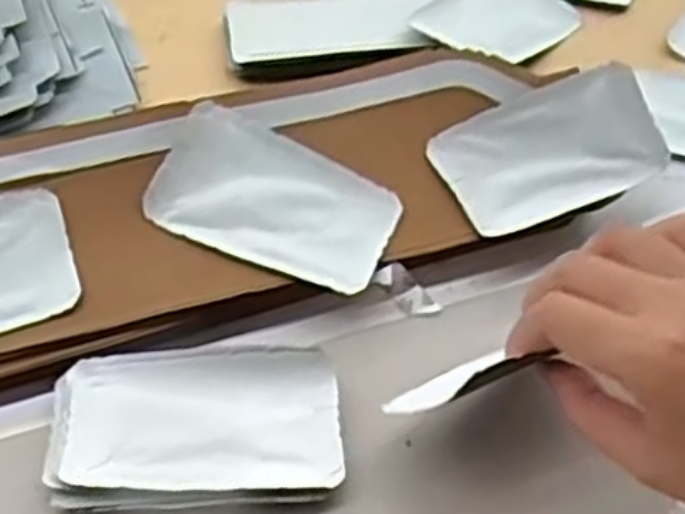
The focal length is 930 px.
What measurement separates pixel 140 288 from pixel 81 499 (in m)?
0.108

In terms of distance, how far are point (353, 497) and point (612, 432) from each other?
11.4 centimetres

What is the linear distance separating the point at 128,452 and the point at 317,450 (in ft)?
0.268

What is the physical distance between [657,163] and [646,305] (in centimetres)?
20.2

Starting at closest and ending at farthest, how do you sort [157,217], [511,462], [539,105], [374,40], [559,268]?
1. [559,268]
2. [511,462]
3. [157,217]
4. [539,105]
5. [374,40]

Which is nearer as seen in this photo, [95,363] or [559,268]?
[559,268]

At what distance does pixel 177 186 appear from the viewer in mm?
460

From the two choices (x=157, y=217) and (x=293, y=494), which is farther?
(x=157, y=217)

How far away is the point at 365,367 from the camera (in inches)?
17.54

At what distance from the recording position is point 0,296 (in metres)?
0.425

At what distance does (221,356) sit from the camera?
42.8 centimetres

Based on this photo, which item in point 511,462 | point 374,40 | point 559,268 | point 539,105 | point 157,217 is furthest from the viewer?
point 374,40

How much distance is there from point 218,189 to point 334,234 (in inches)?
2.45

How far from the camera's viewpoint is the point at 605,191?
1.664ft

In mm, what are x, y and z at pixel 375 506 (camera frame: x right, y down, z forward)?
(14, 107, 399)

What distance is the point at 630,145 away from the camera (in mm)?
513

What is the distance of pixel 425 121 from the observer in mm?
500

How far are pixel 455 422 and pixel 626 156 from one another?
0.184m

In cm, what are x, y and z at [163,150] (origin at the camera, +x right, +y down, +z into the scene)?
(-9.0, -5.3, 46.4)

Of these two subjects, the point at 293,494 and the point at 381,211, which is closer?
the point at 293,494

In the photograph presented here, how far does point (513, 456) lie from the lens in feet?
1.366

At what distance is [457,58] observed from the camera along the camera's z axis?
1.665 feet

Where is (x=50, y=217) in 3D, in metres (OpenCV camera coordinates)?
(-0.142, -0.019, 0.445)
